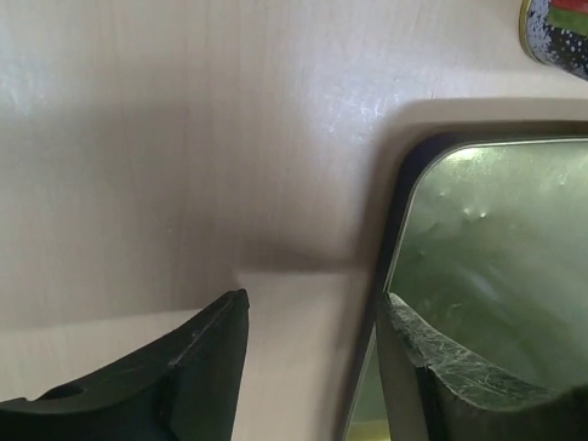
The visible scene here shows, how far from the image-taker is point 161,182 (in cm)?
12.4

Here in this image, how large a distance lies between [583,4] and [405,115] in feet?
0.155

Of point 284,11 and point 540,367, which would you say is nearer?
point 284,11

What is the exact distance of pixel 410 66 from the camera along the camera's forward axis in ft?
0.400

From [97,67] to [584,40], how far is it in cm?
10.6

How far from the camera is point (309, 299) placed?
159 mm

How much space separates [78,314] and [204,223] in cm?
4.7

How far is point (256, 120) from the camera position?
0.121 m

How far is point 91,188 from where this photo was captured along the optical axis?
0.121m

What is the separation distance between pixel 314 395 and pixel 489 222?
9.7cm

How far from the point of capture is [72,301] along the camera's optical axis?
13.8 centimetres

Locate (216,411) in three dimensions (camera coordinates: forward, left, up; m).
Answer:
(0.108, 0.018, -0.044)

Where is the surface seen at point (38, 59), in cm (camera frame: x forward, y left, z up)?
(10.4, 5.3, 3.3)

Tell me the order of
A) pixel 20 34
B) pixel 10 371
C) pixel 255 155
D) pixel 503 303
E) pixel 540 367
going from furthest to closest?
pixel 540 367, pixel 503 303, pixel 10 371, pixel 255 155, pixel 20 34

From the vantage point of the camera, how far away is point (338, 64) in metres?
0.118

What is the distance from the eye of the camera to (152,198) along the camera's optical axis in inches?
4.96

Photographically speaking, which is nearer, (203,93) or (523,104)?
(203,93)

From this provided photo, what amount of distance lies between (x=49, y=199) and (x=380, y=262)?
0.098 meters

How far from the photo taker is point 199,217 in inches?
5.21

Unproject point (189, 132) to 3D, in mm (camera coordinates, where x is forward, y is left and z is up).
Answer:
(119, 25, 21)

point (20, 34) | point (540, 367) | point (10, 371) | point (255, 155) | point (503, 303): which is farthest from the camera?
point (540, 367)

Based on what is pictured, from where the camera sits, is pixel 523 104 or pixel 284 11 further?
pixel 523 104

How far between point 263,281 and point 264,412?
6.9 cm
